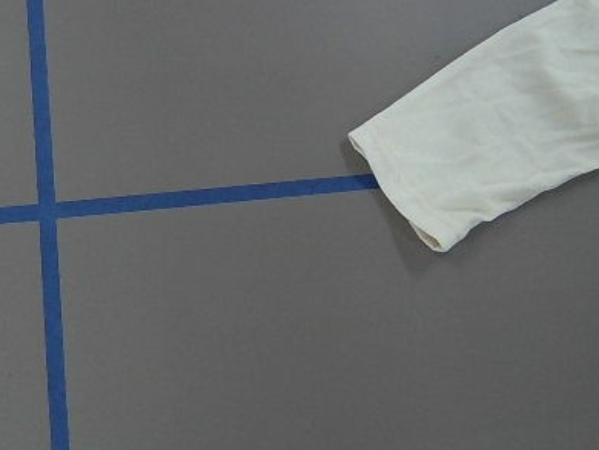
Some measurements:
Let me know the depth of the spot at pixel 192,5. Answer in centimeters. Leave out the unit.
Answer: 44.7
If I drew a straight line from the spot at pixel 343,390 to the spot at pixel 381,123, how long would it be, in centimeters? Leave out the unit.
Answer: 16.6
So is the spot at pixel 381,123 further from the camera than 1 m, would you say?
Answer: No.
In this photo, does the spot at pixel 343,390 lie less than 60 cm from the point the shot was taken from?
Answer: Yes.
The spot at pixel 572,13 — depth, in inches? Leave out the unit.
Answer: 19.3
